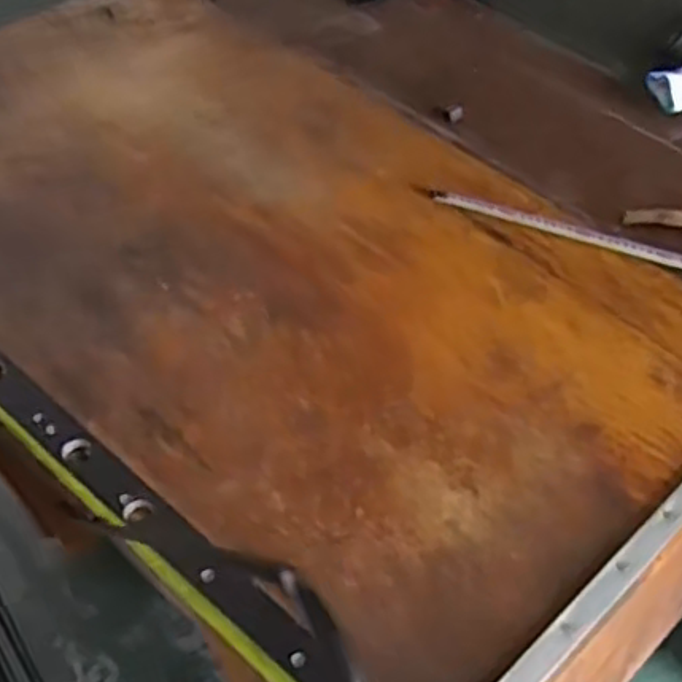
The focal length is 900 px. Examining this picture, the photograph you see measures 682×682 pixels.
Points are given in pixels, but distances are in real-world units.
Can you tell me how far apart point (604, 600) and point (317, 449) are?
0.325 meters

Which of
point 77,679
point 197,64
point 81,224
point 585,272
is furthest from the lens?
point 77,679

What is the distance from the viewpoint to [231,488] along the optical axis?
2.905 ft

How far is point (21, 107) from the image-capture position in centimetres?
129.7

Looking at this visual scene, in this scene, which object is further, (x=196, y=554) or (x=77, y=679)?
(x=77, y=679)

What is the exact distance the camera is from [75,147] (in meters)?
1.245

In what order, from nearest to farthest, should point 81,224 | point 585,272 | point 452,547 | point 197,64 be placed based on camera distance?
point 452,547
point 585,272
point 81,224
point 197,64

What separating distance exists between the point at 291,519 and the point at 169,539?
0.368 feet

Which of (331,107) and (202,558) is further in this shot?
(331,107)

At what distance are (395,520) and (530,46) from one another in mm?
871

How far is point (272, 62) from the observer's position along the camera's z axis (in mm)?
1338

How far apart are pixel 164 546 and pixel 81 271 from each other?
389 millimetres

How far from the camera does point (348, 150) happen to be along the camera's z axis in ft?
4.004

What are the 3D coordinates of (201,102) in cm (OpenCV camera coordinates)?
(-17.6, -30.4, 129.4)

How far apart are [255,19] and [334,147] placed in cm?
31.0

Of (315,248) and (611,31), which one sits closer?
(315,248)

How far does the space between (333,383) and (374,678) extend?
1.069 feet

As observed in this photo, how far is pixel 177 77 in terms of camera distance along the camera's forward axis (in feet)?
4.355

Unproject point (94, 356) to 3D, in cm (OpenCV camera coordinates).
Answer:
(-25.6, 2.2, 101.3)

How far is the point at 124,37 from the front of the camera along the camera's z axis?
4.594ft

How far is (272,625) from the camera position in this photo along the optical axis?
77.6 centimetres

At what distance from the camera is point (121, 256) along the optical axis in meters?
1.123

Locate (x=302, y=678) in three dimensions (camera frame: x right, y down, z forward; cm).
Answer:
(-3.4, 28.2, 73.7)
